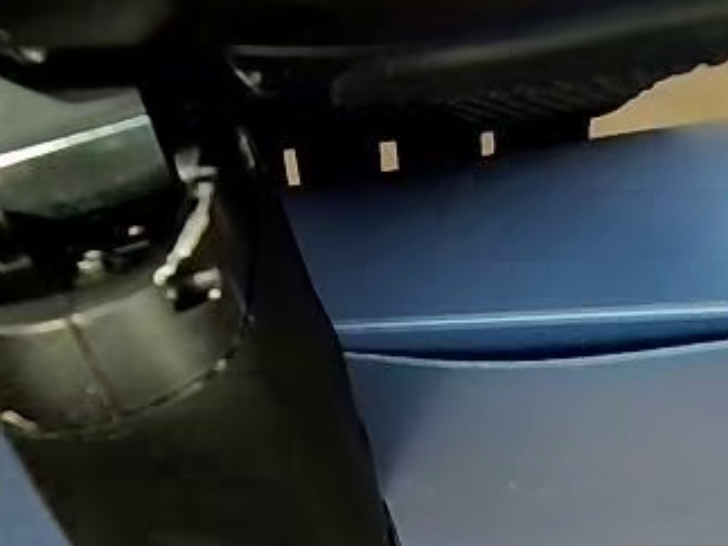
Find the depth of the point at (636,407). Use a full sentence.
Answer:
In this image, the depth of the point at (636,407) is roughly 8.3 centimeters.
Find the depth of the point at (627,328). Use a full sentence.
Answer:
In this image, the depth of the point at (627,328) is roughly 7.6 centimeters.
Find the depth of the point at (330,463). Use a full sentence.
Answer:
In this image, the depth of the point at (330,463) is roughly 6.5 centimeters.
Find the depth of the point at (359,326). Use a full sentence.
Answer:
In this image, the depth of the point at (359,326) is roughly 7.5 centimeters.
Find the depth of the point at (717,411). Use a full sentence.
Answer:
In this image, the depth of the point at (717,411) is roughly 8.5 centimeters.
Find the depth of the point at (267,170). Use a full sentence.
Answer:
In this image, the depth of the point at (267,170) is roughly 7.5 centimeters.
